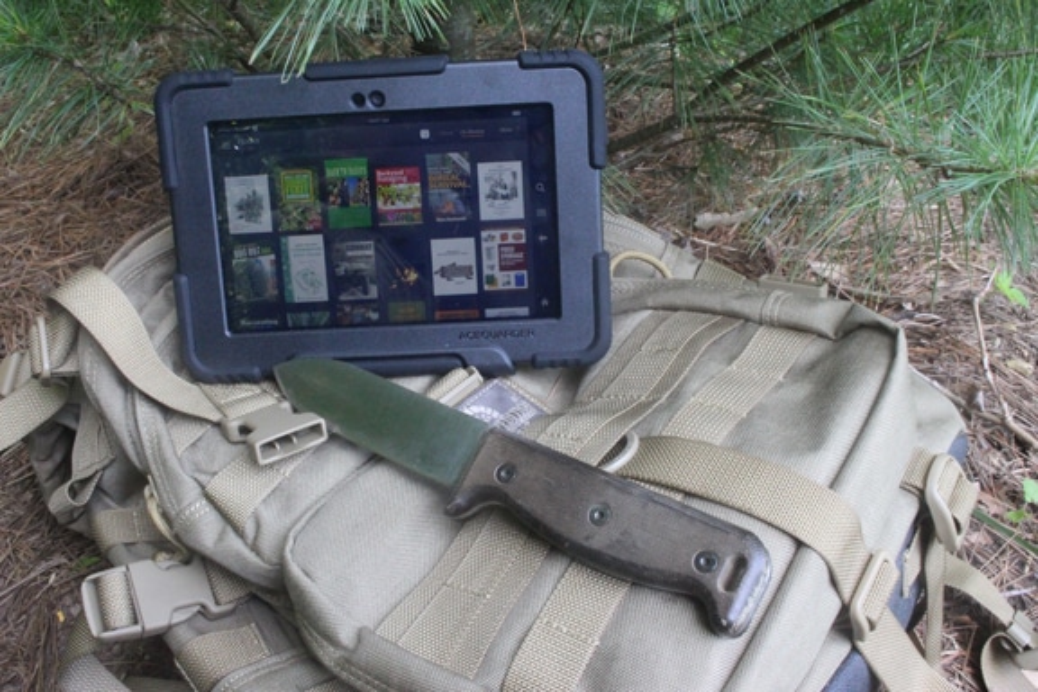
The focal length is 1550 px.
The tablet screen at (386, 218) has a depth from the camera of 749 mm.
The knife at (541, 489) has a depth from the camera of 651 mm.
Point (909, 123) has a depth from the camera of 706 mm.
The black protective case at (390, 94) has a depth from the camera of 734 mm.
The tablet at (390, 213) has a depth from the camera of 748 mm.
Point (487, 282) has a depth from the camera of 754 mm.
